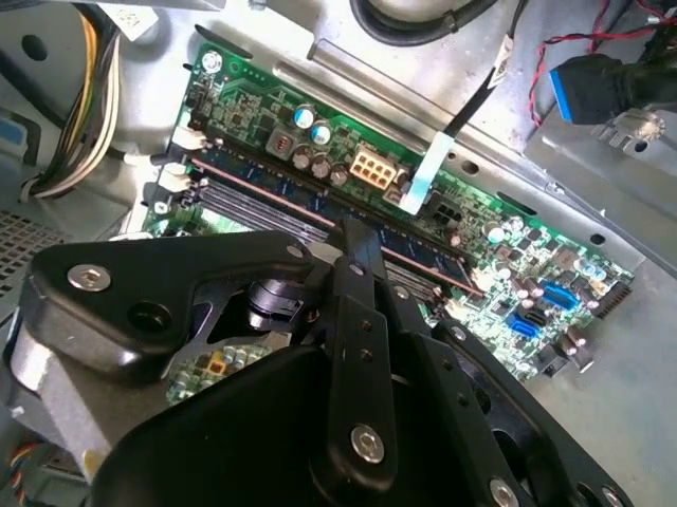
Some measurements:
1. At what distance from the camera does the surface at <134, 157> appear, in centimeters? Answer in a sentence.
The surface at <134, 157> lies at roughly 18.8 cm from the camera.
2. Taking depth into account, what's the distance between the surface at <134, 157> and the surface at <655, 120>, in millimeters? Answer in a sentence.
A string stretched from the surface at <134, 157> to the surface at <655, 120> would measure 198 mm.
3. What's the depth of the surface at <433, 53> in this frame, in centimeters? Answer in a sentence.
From the lens, the surface at <433, 53> is about 18.1 cm away.
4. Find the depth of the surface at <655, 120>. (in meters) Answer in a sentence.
The distance from the camera to the surface at <655, 120> is 0.125 m.
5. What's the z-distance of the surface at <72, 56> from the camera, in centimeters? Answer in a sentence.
The z-distance from the camera to the surface at <72, 56> is 17.7 cm.
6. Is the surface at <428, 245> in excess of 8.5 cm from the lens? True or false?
true
